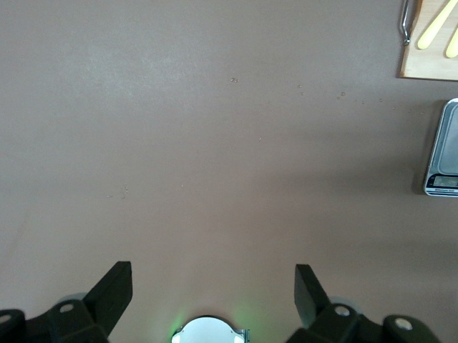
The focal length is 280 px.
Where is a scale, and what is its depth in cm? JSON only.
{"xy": [441, 182], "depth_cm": 58.4}
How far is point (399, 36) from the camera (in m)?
0.532
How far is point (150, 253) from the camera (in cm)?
66.8
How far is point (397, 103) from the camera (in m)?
0.566
